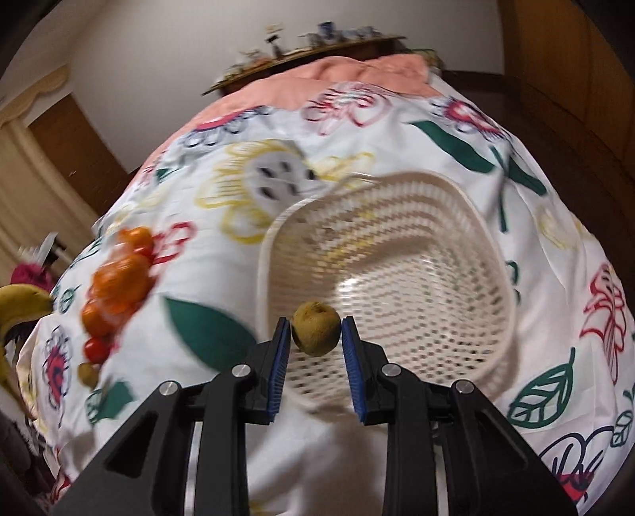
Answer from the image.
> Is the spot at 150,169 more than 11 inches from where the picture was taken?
Yes.
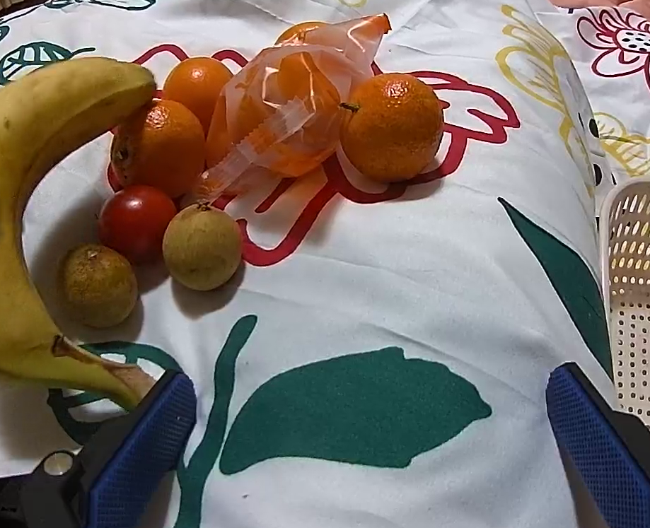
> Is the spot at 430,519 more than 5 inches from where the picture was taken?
No.
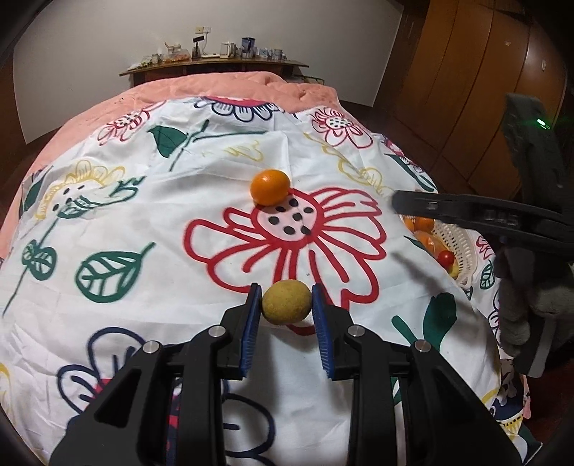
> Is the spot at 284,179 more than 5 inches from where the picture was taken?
Yes.
